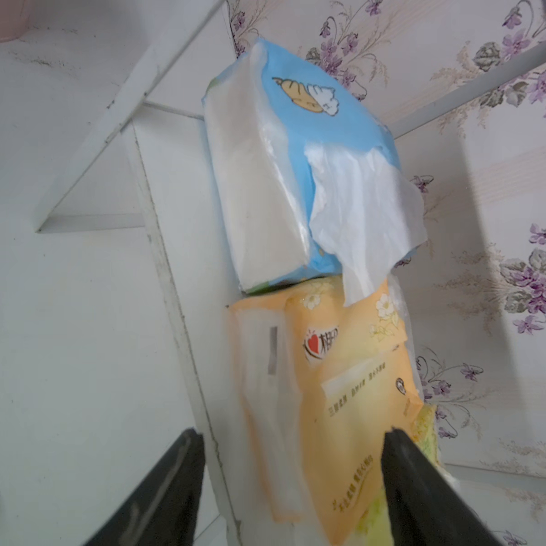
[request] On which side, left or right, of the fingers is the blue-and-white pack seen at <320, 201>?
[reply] right
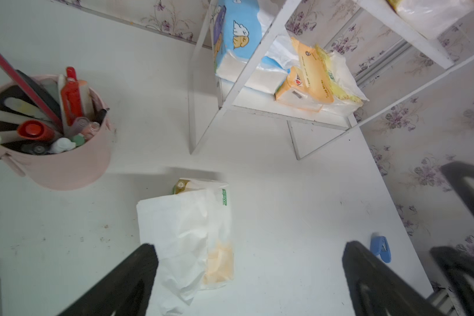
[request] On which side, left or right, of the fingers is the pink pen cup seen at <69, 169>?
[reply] left
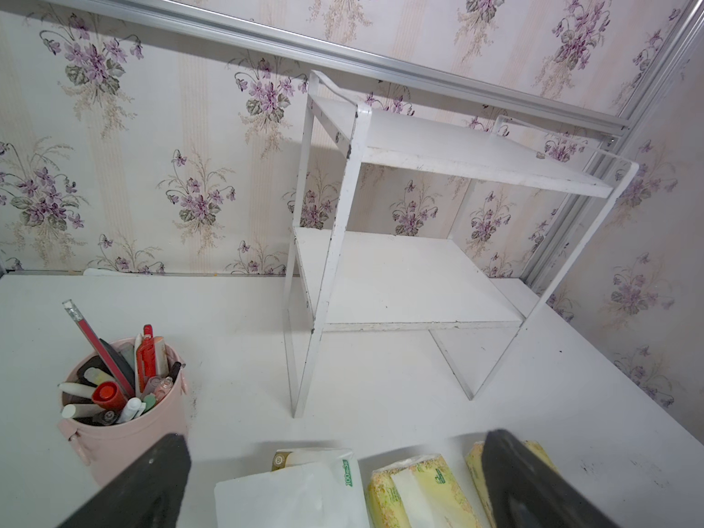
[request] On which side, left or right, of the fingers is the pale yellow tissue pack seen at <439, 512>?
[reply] right
